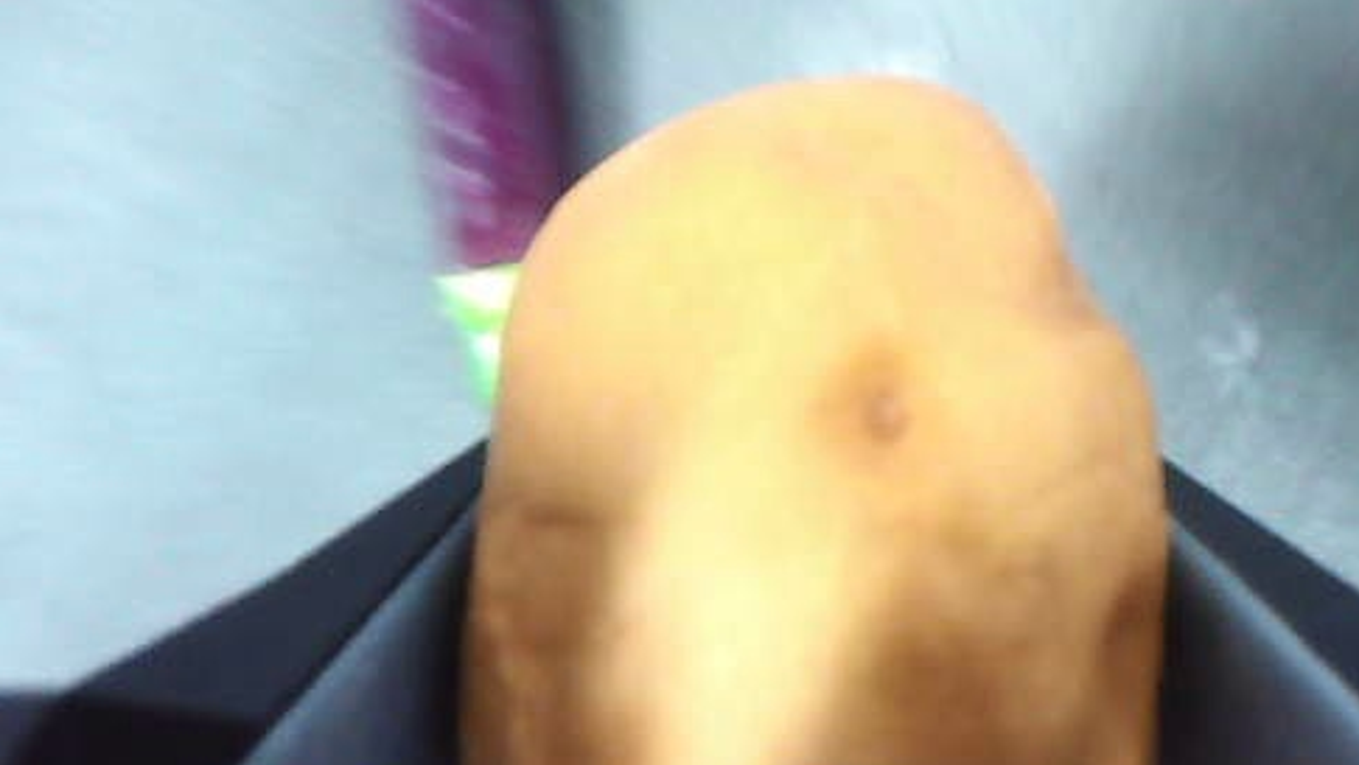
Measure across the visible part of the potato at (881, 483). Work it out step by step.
Physical size ~ 5.2 cm
Edge pixels: (486, 483), (1161, 483)
Apparent size = 1161 - 486 = 675 px
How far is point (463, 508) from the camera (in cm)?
10.7
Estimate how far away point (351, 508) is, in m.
0.295
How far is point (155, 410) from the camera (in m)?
0.307
